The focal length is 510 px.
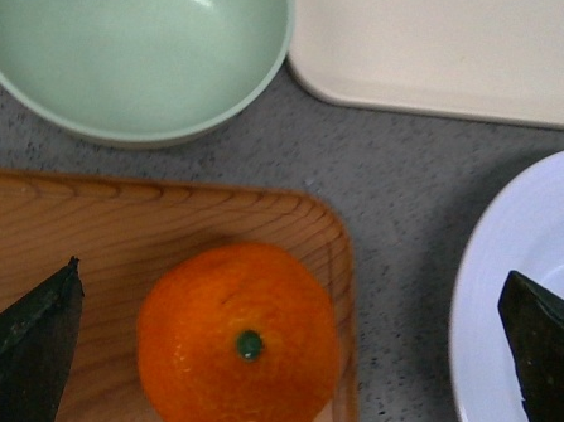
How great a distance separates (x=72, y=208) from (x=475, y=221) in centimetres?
20.9

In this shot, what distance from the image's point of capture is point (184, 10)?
25.7 centimetres

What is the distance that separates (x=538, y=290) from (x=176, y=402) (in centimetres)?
10.8

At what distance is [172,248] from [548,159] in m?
0.195

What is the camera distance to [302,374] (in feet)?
0.524

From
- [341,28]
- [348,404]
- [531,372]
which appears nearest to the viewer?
[531,372]

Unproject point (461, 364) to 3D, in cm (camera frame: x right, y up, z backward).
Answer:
(7.7, -6.7, -22.7)

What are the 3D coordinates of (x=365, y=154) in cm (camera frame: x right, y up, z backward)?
(4.4, 3.1, -27.6)

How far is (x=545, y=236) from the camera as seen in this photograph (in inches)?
10.41

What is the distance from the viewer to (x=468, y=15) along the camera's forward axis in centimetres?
32.1

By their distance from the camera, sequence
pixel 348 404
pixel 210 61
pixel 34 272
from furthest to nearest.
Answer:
pixel 210 61
pixel 348 404
pixel 34 272

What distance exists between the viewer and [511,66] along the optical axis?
31.8 centimetres

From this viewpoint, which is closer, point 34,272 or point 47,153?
point 34,272

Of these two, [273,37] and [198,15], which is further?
[198,15]

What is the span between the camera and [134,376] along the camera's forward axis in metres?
0.208

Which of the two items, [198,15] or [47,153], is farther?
[198,15]

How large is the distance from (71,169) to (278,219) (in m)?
0.102

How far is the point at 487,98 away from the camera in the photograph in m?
0.304

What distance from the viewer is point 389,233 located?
0.266 metres

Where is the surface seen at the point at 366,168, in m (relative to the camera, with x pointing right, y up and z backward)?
(0.045, 0.023, -0.273)

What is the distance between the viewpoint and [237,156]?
0.256m

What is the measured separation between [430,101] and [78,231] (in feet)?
0.663

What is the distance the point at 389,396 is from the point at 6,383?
0.202 metres
